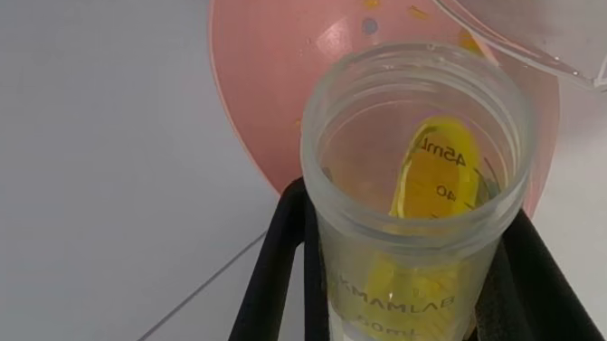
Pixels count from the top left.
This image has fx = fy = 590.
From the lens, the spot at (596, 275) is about 27.5 cm away.
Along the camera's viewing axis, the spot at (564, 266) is 28.6 cm out.
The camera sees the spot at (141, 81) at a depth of 31.1 cm.
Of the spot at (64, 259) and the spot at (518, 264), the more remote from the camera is the spot at (64, 259).
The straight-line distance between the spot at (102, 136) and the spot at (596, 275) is 25.7 cm.
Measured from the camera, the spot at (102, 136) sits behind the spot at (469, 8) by 18.6 cm.
